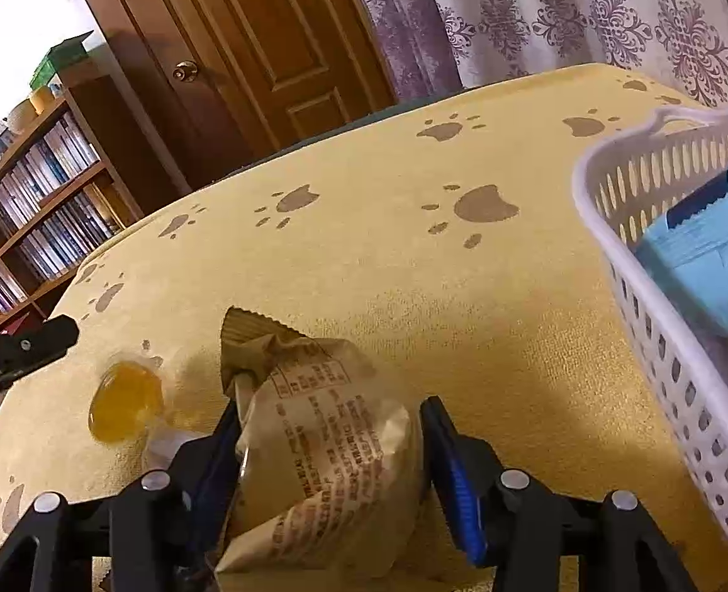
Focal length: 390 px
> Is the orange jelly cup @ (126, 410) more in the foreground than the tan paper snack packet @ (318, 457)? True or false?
False.
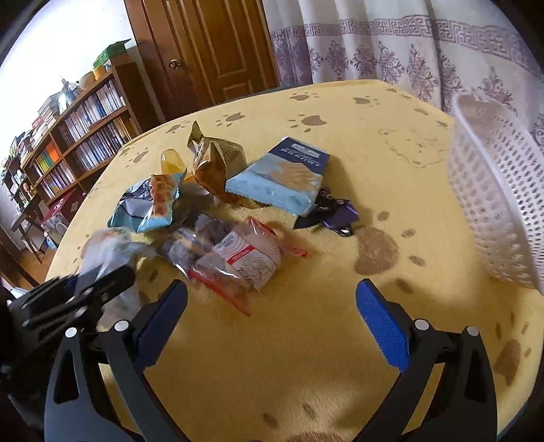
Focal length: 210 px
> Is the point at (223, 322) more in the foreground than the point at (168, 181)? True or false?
True.
